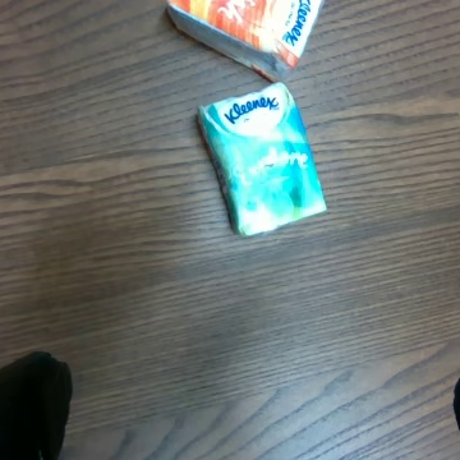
(1) find the forward offset of the orange box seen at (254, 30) from the fingertips along the tool axis
(Unit: centimeters)
Solution: approx. 17.0 centimetres
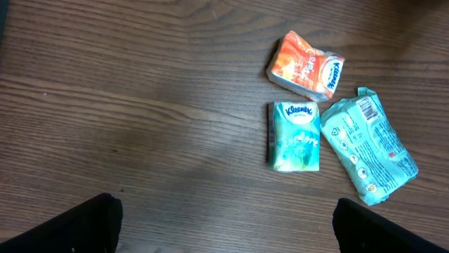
(2) find the forward offset of the orange box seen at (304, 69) from the fingertips along the tool axis
(Unit: centimeters)
Solution: approx. 17.2 centimetres
